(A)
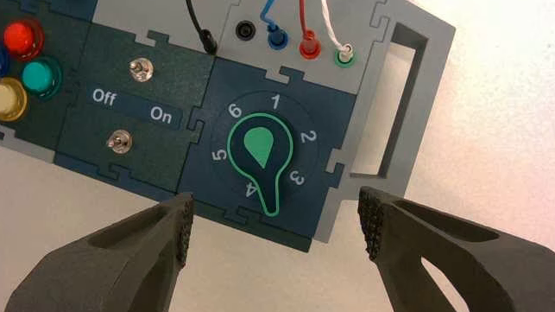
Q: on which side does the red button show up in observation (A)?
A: left
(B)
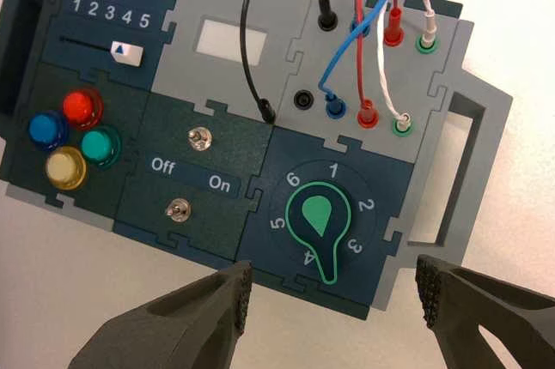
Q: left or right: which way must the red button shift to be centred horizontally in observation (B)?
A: right
